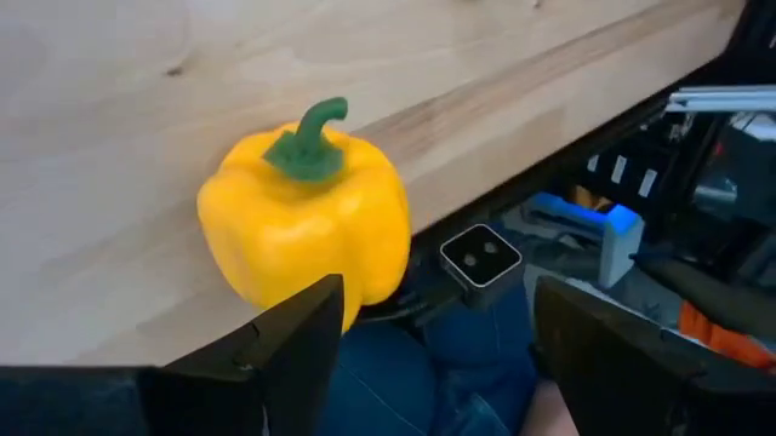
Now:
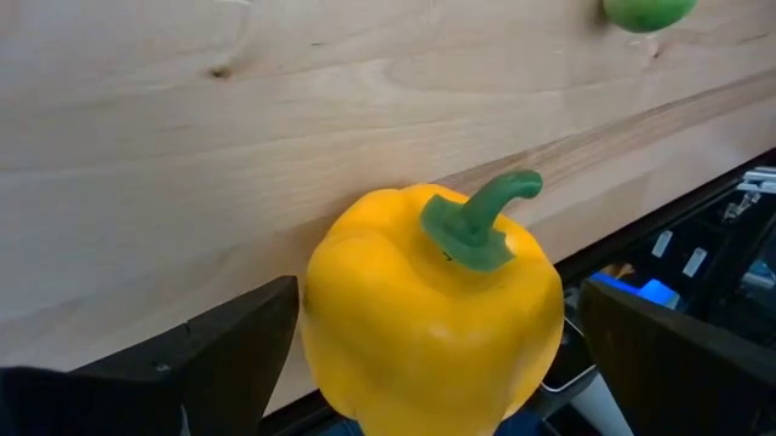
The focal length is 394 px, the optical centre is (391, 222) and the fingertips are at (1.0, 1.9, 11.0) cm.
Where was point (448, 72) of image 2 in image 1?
[345, 48]
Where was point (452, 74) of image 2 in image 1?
[349, 49]
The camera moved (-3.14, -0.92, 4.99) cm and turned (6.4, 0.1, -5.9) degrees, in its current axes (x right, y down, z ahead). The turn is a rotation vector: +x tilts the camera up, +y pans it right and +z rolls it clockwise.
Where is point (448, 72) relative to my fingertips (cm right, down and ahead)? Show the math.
Match in image 1: (345, 48)
Lens distortion: small
With the camera's turn undone = (345, 48) rotated by (-6.4, -0.1, 5.9) degrees = (361, 95)
Disparity in x = 361 - 448 = -87 px
Pixels from centre = 361 - 391 = -30 px
Depth = (focal length · move right - pixels from centre · move ahead) / disparity = (394 · (-3.14) - (-30) · 4.99) / (-87) = (-1237.16 - (-149.7)) / (-87) = -1087.46 / (-87) = 12.5 cm
Right of the camera = (x - centre x) · depth / focal length = (448 - 391) · 12.5 / 394 = 1.8 cm
Down from the camera = (y - centre y) · depth / focal length = (72 - 222) · 12.5 / 394 = -4.8 cm
From the fingertips = (right, down, depth) - fingertips = (1.8, -4.8, 12.5) - (1.0, 1.9, 11.0) = (0.8, -6.7, 1.5) cm
Would the fingertips close on that exact spot? no
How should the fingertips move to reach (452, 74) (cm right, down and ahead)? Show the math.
Match in image 1: (349, 49)
Lens distortion: small
With the camera's turn undone = (349, 49) rotated by (-6.4, -0.1, 5.9) degrees = (365, 96)
Disparity in x = 365 - 452 = -87 px
Pixels from centre = 365 - 391 = -26 px
Depth = (focal length · move right - pixels from centre · move ahead) / disparity = (394 · (-3.14) - (-26) · 4.99) / (-87) = (-1237.16 - (-129.74)) / (-87) = -1107.42 / (-87) = 12.7 cm
Right of the camera = (x - centre x) · depth / focal length = (452 - 391) · 12.7 / 394 = 2.0 cm
Down from the camera = (y - centre y) · depth / focal length = (74 - 222) · 12.7 / 394 = -4.8 cm
From the fingertips = (right, down, depth) - fingertips = (2.0, -4.8, 12.7) - (1.0, 1.9, 11.0) = (1.0, -6.7, 1.7) cm
Would the fingertips close on that exact spot? no
